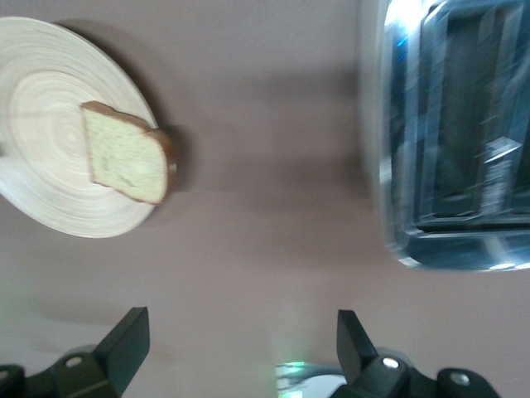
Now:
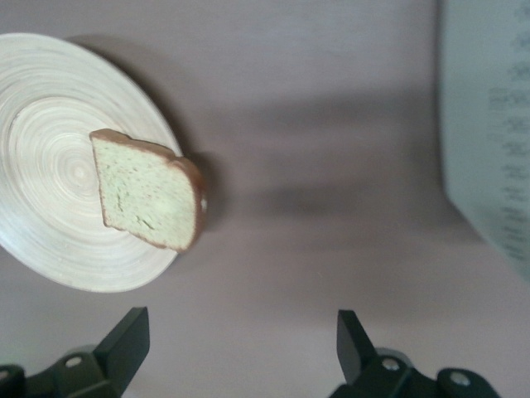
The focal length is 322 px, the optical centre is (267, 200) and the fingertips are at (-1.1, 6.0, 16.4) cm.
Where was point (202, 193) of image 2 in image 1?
[173, 159]
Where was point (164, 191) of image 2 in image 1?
[142, 155]
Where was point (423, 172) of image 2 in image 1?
[347, 149]
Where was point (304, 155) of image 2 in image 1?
[257, 132]
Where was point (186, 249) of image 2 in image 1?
[160, 202]
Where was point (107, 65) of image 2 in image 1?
[95, 49]
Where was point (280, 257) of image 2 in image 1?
[238, 215]
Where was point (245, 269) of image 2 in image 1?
[210, 223]
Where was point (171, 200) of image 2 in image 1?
[147, 163]
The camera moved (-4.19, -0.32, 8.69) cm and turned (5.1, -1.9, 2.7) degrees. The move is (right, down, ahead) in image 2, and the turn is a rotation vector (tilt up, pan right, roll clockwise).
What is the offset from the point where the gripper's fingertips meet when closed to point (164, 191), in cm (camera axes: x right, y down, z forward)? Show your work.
In image 1: (142, 155)
Lens distortion: small, but there's too little parallax to triangulate reliably
Estimated depth ≈ 32.1 cm
Right of the camera = (x − centre x) × depth ÷ focal length = (164 − 267) × 32.1 ÷ 322 = -10.3 cm
Down from the camera = (y − centre y) × depth ÷ focal length = (191 − 200) × 32.1 ÷ 322 = -0.9 cm
Offset = (right, down, depth) − fingertips = (-10.3, -0.9, 32.1) − (-1.1, 6.0, 16.4) = (-9.2, -6.9, 15.7) cm
Is that point where the fingertips would close? no
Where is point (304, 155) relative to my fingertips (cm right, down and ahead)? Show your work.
In image 1: (257, 132)
Lens distortion: small
With the camera's turn undone = (257, 132) rotated by (-5.1, 1.9, -2.7) degrees = (265, 162)
Shift in x = 265 − 304 = -39 px
Pixels from centre = 265 − 267 = -2 px
Depth = (focal length × move right − pixels from centre × move ahead) ÷ shift = (322 × (-4.19) − (-2) × 8.69) ÷ (-39) = (-1349.18 − (-17.38)) ÷ (-39) = -1331.8 ÷ (-39) = 34.1 cm
Right of the camera = (x − centre x) × depth ÷ focal length = (304 − 267) × 34.1 ÷ 322 = 3.9 cm
Down from the camera = (y − centre y) × depth ÷ focal length = (155 − 200) × 34.1 ÷ 322 = -4.8 cm
Offset = (right, down, depth) − fingertips = (3.9, -4.8, 34.1) − (-1.1, 6.0, 16.4) = (5.0, -10.8, 17.7) cm
Is that point where the fingertips would close? no
